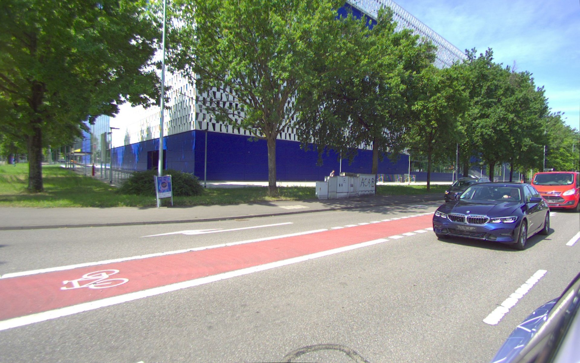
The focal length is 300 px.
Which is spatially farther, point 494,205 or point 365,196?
point 365,196

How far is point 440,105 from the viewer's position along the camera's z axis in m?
19.2

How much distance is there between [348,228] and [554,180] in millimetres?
12922

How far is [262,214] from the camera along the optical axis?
12.0 metres

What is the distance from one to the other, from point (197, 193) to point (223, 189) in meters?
4.20

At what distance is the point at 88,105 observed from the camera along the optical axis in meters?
13.0

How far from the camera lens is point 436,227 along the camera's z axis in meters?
7.51

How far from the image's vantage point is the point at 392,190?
94.7 ft

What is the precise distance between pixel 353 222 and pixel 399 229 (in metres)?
1.77

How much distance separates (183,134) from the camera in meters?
30.7

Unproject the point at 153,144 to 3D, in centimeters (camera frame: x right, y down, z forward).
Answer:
(-1691, -408, 3830)

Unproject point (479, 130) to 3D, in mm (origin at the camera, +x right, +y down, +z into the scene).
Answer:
(21108, -4998, 32692)

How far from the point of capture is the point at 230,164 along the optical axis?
31128 millimetres

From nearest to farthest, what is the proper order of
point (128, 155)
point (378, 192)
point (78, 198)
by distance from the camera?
point (78, 198)
point (378, 192)
point (128, 155)

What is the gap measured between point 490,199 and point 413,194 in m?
17.2

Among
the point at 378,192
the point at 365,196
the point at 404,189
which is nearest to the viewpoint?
the point at 365,196

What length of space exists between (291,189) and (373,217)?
39.1 feet

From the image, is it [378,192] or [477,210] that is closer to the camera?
[477,210]

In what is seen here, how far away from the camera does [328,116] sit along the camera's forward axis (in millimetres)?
17632

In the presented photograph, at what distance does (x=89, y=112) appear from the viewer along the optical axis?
491 inches

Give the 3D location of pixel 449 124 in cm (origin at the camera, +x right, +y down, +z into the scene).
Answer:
(1326, -413, 2426)

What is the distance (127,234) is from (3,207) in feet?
22.1

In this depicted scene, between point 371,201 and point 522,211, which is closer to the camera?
point 522,211
